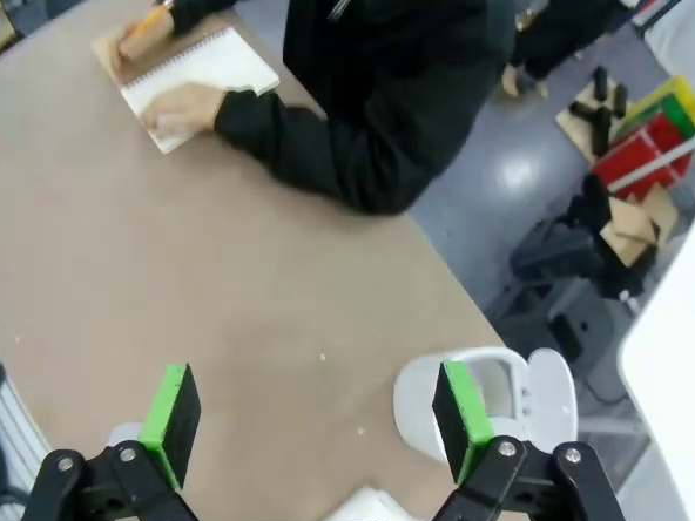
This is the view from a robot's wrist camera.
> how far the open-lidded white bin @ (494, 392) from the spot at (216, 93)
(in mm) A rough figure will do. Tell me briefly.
roughly 543 millimeters
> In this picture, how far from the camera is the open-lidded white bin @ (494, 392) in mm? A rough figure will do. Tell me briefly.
About 520 millimeters from the camera.
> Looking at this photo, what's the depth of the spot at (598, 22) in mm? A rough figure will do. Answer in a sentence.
Its depth is about 1303 millimeters.
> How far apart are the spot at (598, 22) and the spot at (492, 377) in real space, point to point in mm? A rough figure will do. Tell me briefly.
Somewhere around 1576 millimeters.
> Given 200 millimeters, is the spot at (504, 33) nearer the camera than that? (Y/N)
N.
